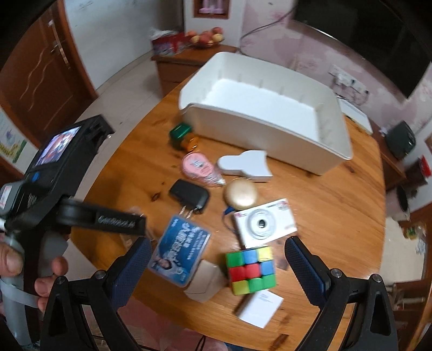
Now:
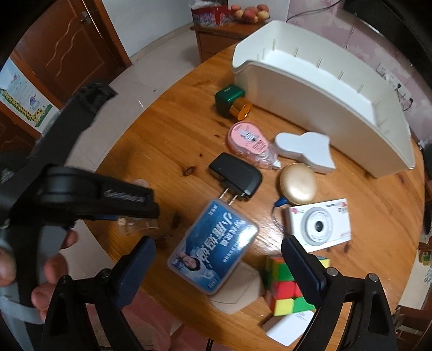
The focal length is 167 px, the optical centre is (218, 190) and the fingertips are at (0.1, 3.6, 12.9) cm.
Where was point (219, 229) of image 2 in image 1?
[181, 235]
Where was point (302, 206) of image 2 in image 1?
[245, 210]
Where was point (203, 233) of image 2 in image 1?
[170, 240]
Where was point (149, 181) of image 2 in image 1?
[127, 207]
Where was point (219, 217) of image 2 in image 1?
[180, 227]
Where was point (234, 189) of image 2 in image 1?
[189, 205]
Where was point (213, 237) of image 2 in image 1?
[177, 242]
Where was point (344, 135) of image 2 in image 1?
[280, 148]
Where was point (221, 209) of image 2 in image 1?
[181, 221]
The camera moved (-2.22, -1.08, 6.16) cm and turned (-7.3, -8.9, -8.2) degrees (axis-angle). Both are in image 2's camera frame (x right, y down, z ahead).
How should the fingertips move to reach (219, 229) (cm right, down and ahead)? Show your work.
In image 1: (181, 235)
Lens distortion: too large to triangulate
Estimated depth ~ 15.7 cm
Right of the camera = (x - centre x) * depth / focal length = (219 - 218) * 15.7 / 167 = 0.1 cm
Down from the camera = (y - centre y) * depth / focal length = (229 - 190) * 15.7 / 167 = 3.7 cm
From the fingertips = (right, down, depth) - fingertips = (0.1, 3.7, 15.7) - (0.1, 3.6, 12.9) = (0.0, 0.1, 2.8) cm
Between the fingers? no
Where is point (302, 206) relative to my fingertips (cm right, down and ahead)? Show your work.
In image 1: (245, 210)
Lens distortion: too large to triangulate
Estimated depth ~ 17.1 cm
Right of the camera ~ 9.5 cm
Down from the camera ~ 1.8 cm
From the fingertips = (right, down, depth) - fingertips = (9.5, 1.8, 17.1) - (0.1, 3.6, 12.9) = (9.4, -1.8, 4.2) cm
Between the fingers? no
